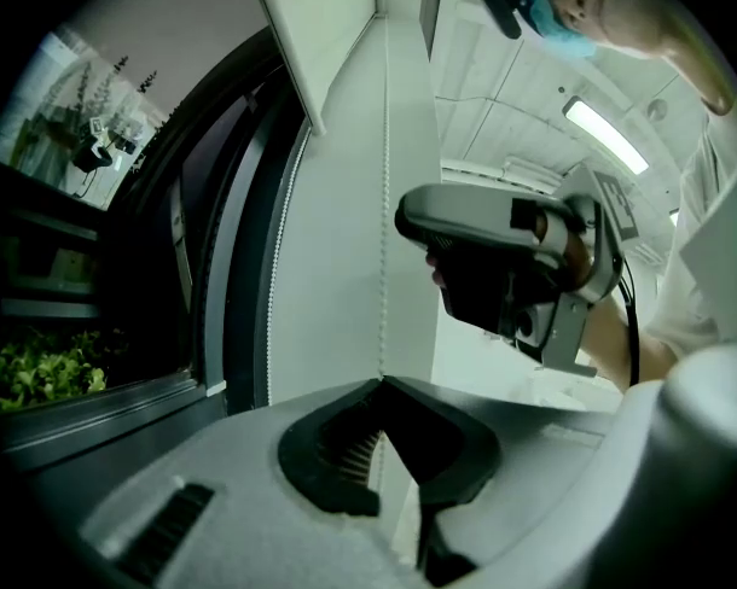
the spot at pixel (483, 382) observed depth (centimetres): 156.9
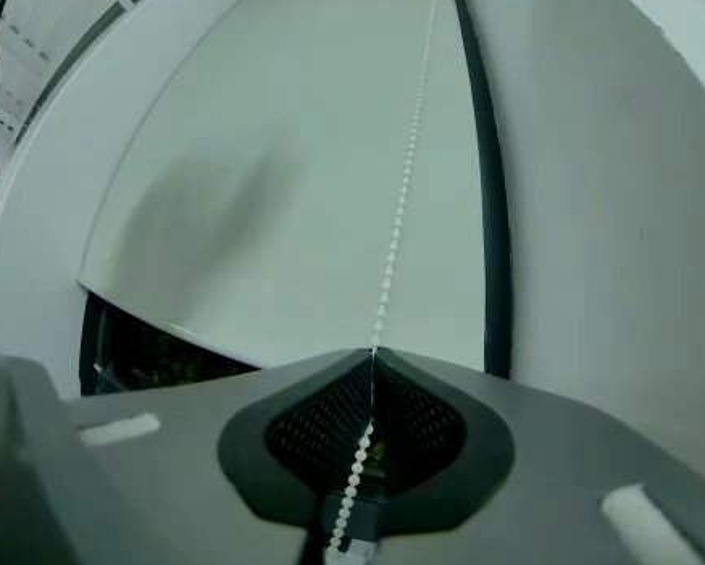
the spot at pixel (417, 155) observed depth (centimetres): 24.0
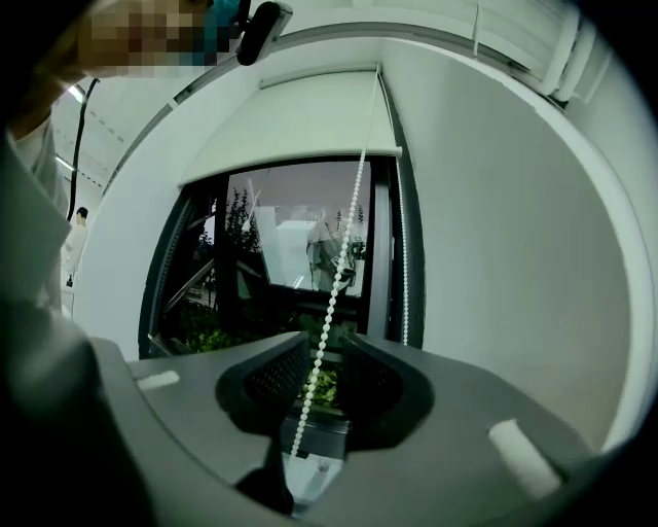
the spot at pixel (392, 188) observed depth (centimetres): 31.7
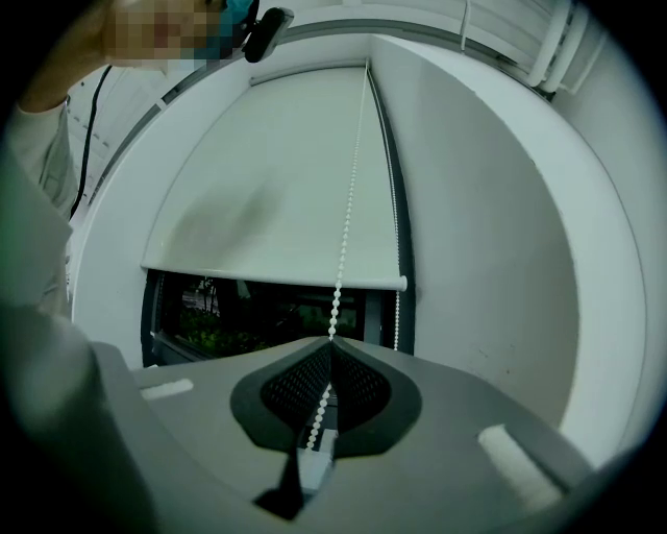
the cream fabric roller blind at (272, 176) observed depth (centimetres): 29.4
